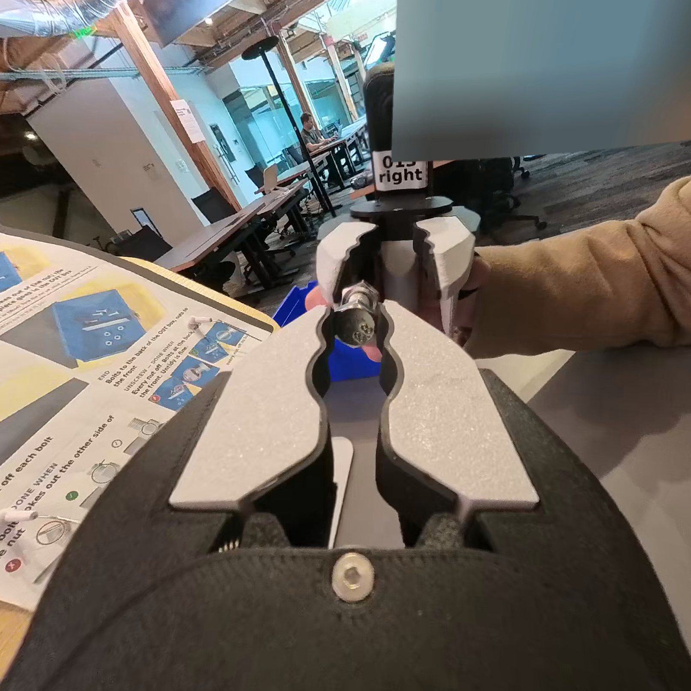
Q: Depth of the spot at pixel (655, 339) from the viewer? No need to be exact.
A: 36 cm.
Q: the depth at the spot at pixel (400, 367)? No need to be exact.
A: The spot at pixel (400, 367) sits about 9 cm away.
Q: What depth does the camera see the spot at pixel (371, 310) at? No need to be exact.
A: It's roughly 13 cm from the lens.
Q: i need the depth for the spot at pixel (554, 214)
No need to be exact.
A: Somewhere near 231 cm.
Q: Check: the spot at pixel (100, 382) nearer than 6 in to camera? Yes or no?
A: No.
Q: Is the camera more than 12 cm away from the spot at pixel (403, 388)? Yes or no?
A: No.
